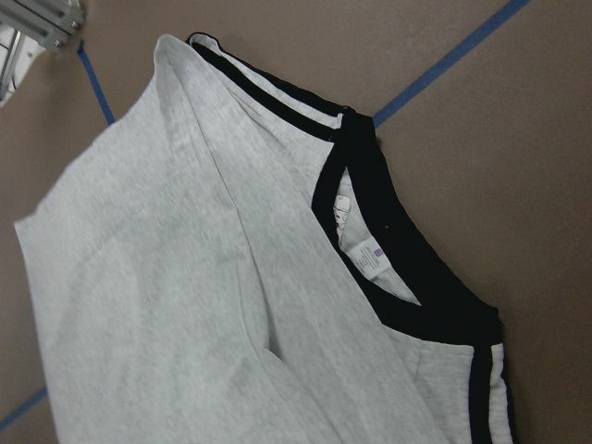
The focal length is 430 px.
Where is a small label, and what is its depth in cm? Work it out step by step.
Location: (368, 258)
Opposite edges: (359, 243), (379, 273)
Size in the image = √((379 − 359)² + (273 − 243)²) = 36 px
True size ≈ 2.6 cm
Distance from the camera = focal length × true size / size in the image = 430 × 2.6 / 36 = 31.1 cm
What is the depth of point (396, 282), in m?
0.291
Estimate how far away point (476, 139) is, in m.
0.288
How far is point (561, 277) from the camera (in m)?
0.249
